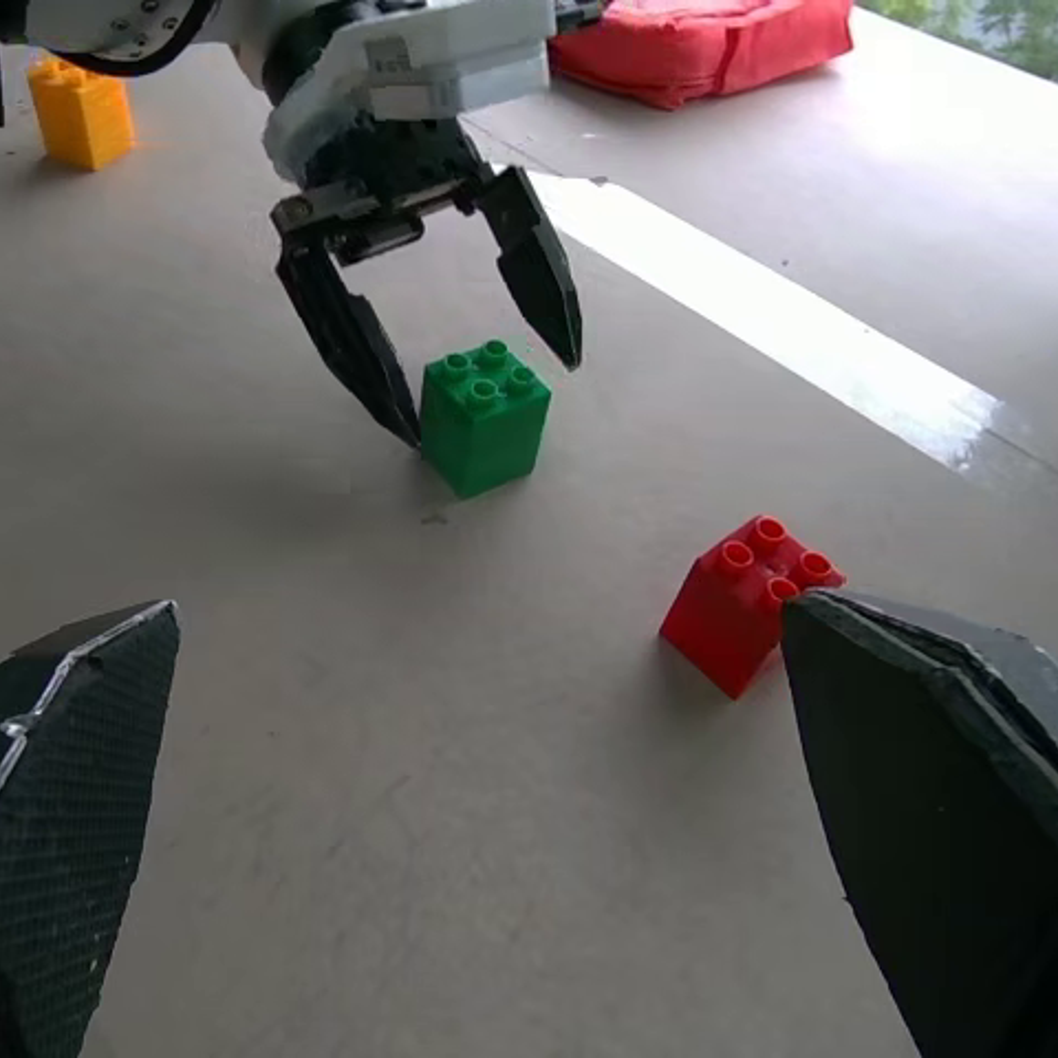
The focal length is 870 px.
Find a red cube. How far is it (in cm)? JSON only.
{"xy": [748, 602], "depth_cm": 22.9}
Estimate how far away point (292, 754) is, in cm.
22.6
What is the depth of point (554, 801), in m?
0.22
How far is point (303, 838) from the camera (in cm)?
21.3
